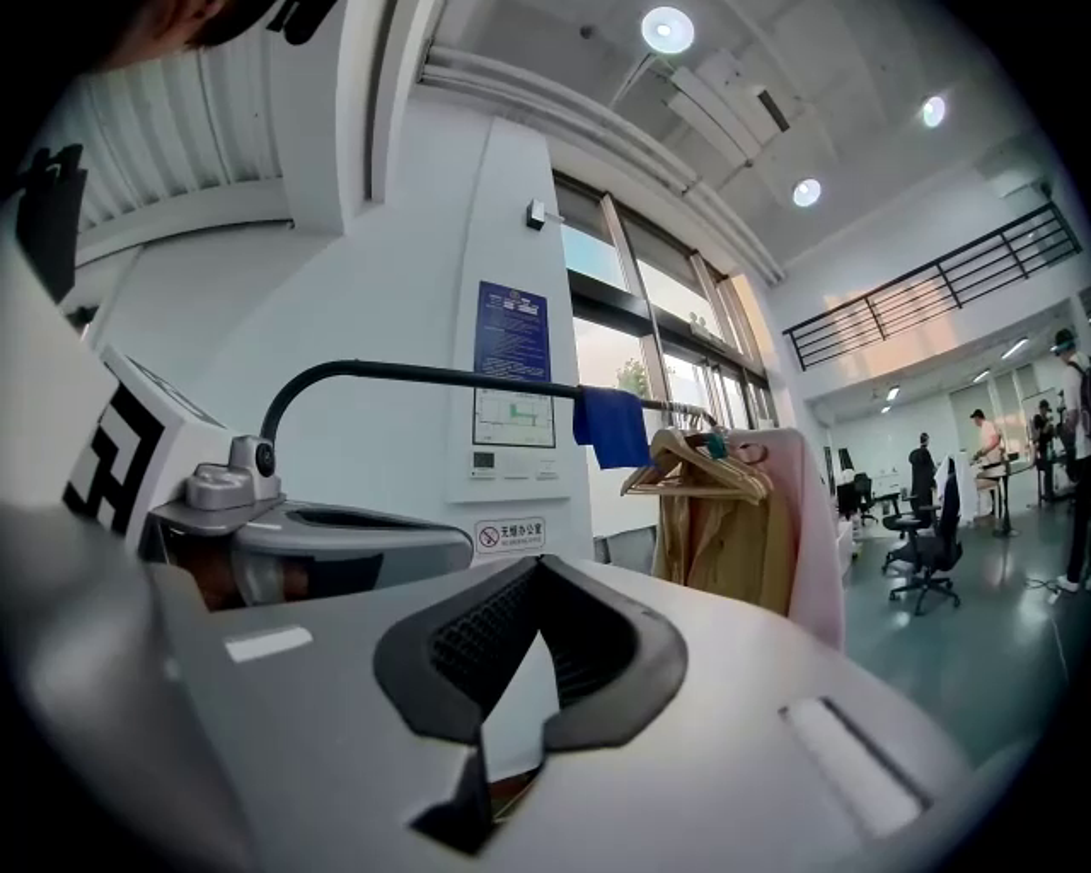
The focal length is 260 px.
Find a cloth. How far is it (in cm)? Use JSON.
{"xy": [612, 427], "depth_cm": 48.3}
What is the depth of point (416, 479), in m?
0.727
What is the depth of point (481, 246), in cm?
100.1
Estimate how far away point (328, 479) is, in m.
0.613
